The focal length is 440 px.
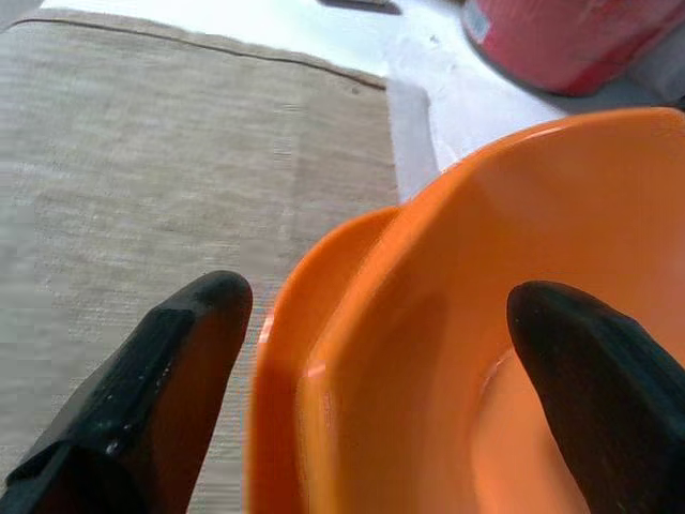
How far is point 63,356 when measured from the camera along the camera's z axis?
12.8cm

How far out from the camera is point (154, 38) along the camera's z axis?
0.203m

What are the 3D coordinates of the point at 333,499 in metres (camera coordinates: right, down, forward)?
(-0.002, 0.039, 0.070)

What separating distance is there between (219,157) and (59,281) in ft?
0.241

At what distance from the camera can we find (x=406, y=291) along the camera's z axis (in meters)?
0.098

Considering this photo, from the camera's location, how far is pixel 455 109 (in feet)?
0.766

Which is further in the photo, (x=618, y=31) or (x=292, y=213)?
(x=618, y=31)

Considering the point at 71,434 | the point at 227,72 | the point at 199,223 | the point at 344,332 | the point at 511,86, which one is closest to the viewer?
the point at 71,434

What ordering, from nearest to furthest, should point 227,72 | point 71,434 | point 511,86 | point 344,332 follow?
1. point 71,434
2. point 344,332
3. point 227,72
4. point 511,86

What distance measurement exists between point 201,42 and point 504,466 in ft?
0.719

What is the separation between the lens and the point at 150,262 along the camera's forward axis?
14.8 centimetres

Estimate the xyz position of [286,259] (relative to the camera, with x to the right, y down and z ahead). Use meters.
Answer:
(-0.021, 0.000, 0.160)

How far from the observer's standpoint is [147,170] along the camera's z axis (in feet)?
0.544

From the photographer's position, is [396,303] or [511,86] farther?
[511,86]

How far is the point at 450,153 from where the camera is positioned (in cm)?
21.5

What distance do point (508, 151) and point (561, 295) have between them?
4.7cm

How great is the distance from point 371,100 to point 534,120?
100 mm

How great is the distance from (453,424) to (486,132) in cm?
15.9

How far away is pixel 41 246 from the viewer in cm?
14.2

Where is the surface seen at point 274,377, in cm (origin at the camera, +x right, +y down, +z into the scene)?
(-1.9, 3.1, 11.5)

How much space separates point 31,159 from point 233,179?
0.071m

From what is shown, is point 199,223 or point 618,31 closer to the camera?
point 199,223

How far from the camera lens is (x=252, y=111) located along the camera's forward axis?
0.634 ft
